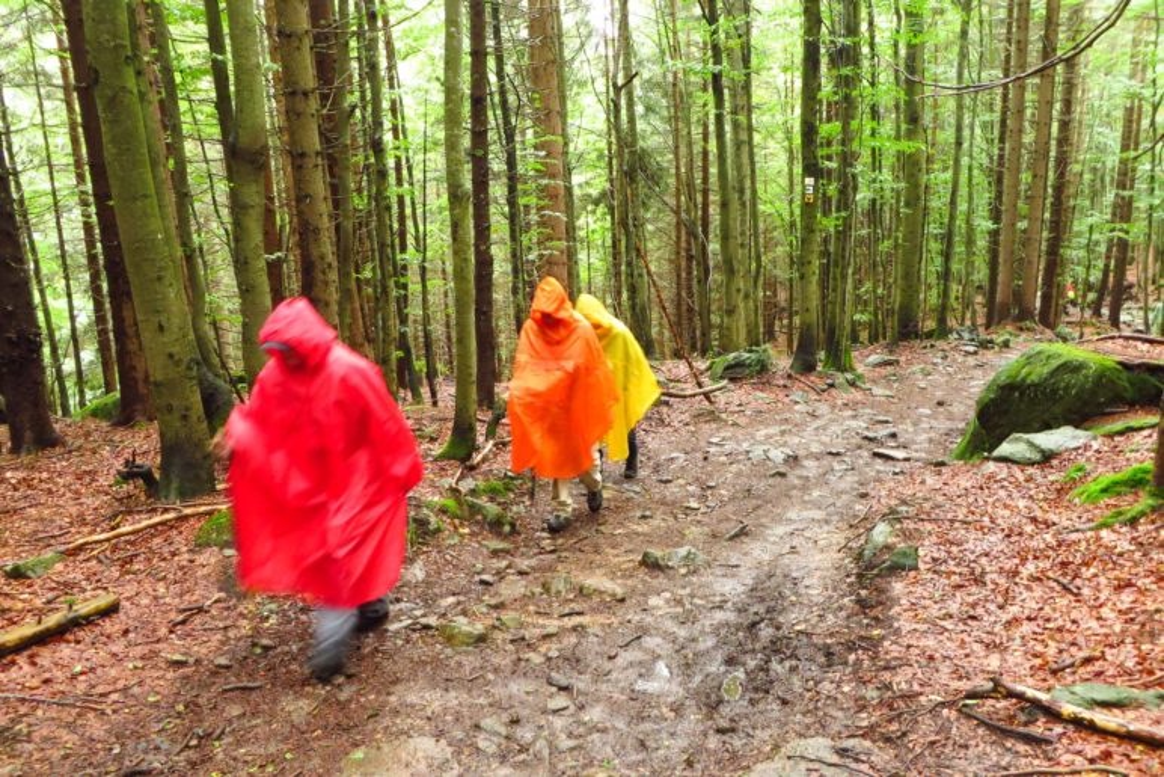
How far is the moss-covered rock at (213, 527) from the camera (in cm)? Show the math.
Edges: (194, 537), (233, 537)
True span ~ 31.2 cm
Apparent span = 233 - 194 = 39 px
Focal length ~ 680 px
Distance = focal length * true span / apparent span = 680 * 31.2 / 39 = 544.0 cm
